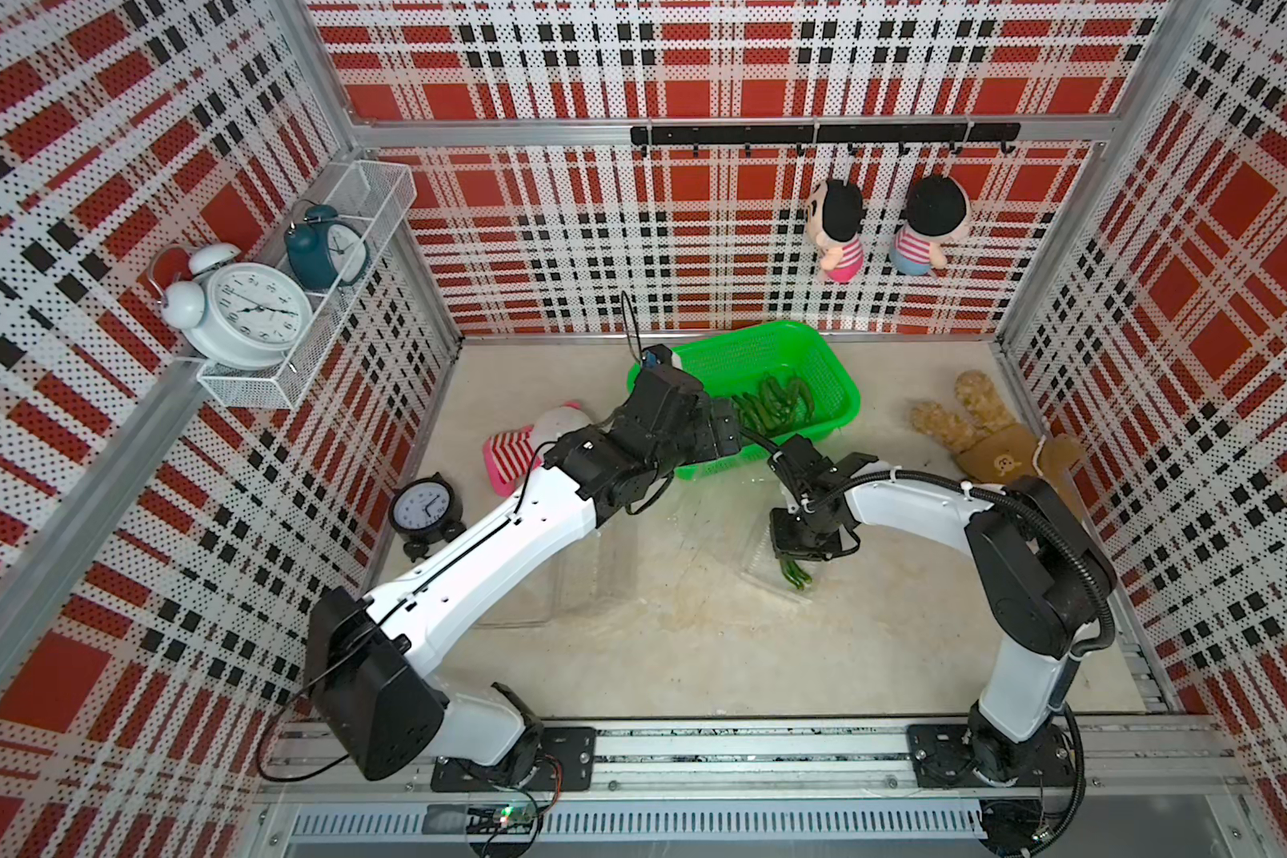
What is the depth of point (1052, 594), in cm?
48.9
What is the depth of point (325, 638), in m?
0.412
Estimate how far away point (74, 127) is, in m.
0.532
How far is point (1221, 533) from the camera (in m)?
0.766
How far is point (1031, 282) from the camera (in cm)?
114.3
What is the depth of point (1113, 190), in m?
0.961
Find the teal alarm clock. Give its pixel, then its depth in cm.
(325, 251), 72.5 cm
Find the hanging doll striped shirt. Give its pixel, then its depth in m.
(937, 210), 0.940 m
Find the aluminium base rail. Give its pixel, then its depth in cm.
(658, 792), 73.5 cm
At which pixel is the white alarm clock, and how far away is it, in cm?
(231, 314), 62.3 cm
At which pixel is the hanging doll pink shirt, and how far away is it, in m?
(835, 210), 0.936 m
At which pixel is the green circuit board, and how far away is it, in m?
(501, 818), 0.703 m
